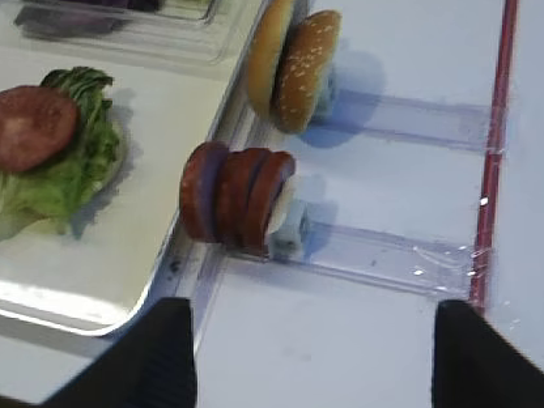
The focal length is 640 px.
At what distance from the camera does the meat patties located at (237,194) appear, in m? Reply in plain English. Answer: 0.366 meters from the camera.
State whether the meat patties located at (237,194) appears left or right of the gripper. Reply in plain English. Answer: Left!
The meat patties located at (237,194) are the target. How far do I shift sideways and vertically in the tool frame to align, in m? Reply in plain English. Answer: It's 0.043 meters to the left and 0.072 meters down in the gripper's frame.
